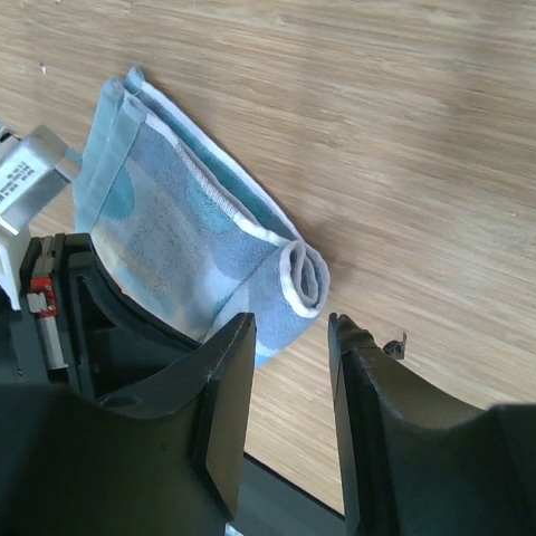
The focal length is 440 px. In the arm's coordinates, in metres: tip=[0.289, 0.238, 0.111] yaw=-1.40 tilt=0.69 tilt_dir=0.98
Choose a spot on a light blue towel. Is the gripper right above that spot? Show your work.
Light blue towel: pixel (193, 240)
Going straight down, the gripper lands at: (391, 237)
Error right in the image: about -0.122 m
Error up in the image: about -0.021 m
Image right, in the arm's axes = (cos(yaw), sin(yaw)) = (cos(-1.40), sin(-1.40)) = (0.170, -0.985)
Image up, in the arm's axes = (-sin(yaw), cos(yaw)) = (0.985, 0.170)
Move = error right * image right + error up * image up = -0.122 * (0.170, -0.985) + (-0.021) * (0.985, 0.170) = (-0.041, 0.117) m
Goal = tip + move = (0.289, 0.238) + (-0.041, 0.117) = (0.248, 0.355) m
Distance to move = sqrt((-0.041)^2 + 0.117^2) = 0.124 m
Lined up (within 0.02 m)? 0.124 >= 0.02, so no
